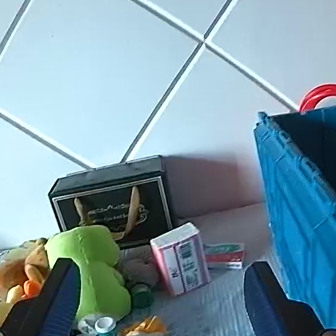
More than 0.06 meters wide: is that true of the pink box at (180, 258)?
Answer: yes
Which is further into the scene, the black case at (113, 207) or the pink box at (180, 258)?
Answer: black case
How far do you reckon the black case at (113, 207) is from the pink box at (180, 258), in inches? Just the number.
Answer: 9.7
